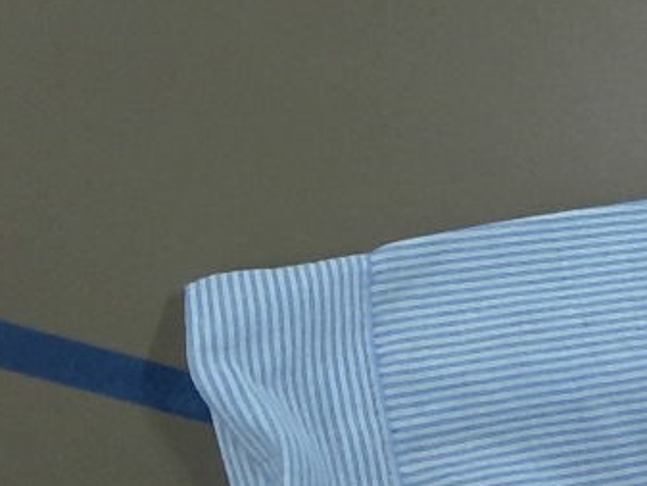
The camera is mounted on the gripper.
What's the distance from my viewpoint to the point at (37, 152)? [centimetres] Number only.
21.4
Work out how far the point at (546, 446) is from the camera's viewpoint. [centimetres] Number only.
21.5
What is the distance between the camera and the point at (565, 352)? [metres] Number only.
0.221
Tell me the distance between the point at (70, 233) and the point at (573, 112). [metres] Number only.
0.134
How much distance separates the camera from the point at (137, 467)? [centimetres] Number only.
20.2
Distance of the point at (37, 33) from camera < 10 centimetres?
No
